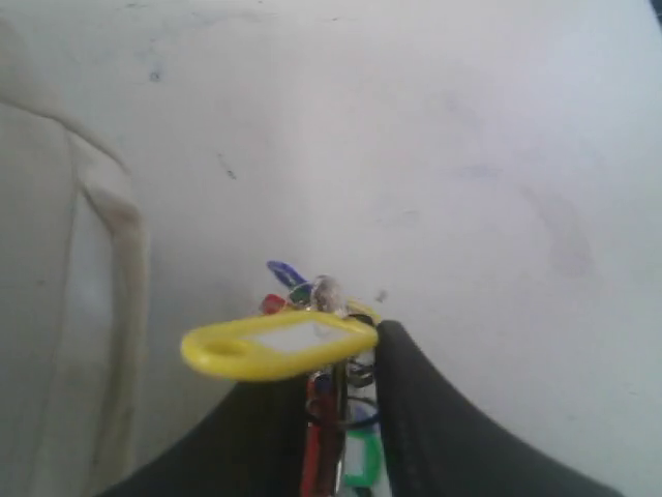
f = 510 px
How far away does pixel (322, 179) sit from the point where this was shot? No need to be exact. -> Around 0.30 m.
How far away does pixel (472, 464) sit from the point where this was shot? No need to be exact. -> Around 0.06 m.
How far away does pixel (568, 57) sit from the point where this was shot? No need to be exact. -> Around 0.40 m.
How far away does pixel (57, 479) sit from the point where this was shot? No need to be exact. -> Around 0.18 m.
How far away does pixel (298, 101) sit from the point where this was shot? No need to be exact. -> Around 0.32 m.
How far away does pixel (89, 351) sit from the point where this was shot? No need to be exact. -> Around 0.20 m.
